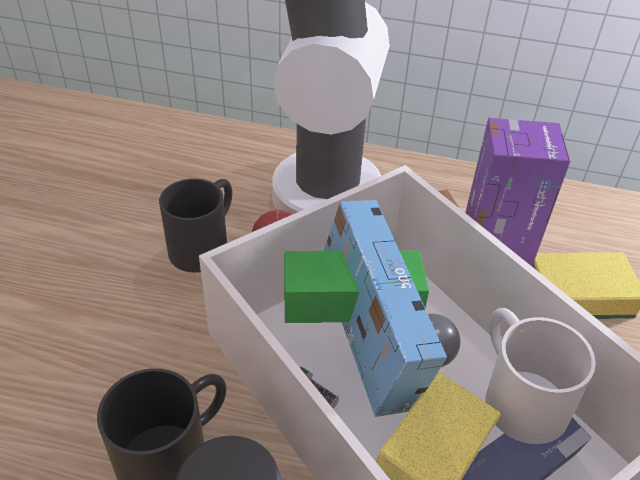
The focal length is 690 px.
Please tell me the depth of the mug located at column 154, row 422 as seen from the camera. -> 650 millimeters
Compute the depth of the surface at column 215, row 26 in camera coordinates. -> 1143 millimeters
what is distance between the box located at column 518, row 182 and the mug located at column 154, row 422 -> 430 millimeters
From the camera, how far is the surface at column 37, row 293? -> 775 millimeters
